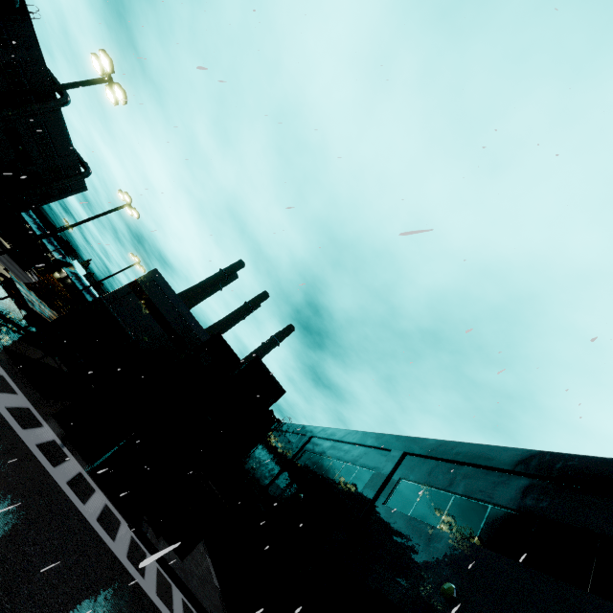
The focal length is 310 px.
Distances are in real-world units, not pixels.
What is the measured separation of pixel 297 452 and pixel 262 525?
5706 mm

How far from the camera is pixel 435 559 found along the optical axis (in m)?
10.0

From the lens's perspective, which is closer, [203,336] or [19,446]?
[19,446]

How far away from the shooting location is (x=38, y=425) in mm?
10117

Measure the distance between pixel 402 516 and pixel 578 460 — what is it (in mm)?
6518

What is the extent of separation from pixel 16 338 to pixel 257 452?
73.5ft

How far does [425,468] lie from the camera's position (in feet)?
45.2

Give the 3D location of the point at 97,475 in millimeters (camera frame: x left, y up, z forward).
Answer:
(7692, -6214, 11266)

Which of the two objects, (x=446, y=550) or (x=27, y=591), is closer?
(x=27, y=591)

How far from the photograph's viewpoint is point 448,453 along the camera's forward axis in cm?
1334

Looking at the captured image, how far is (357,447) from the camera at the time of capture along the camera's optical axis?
752 inches

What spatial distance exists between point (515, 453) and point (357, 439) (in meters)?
9.95

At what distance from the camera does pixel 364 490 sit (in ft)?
48.9

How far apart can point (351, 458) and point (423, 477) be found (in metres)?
5.96

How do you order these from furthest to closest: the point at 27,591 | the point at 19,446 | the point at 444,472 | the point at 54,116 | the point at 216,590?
the point at 54,116 → the point at 216,590 → the point at 444,472 → the point at 19,446 → the point at 27,591

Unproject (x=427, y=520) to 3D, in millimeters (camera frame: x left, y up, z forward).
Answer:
(-4592, -8114, 11617)

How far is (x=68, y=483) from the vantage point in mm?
9055

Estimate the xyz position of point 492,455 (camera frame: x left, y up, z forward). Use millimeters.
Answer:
(-7147, -5714, 11758)

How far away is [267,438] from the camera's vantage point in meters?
32.7

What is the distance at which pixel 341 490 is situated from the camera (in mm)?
16453

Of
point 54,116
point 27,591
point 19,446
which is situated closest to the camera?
point 27,591

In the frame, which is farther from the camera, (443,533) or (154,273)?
(154,273)

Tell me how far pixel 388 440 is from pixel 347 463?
125 inches
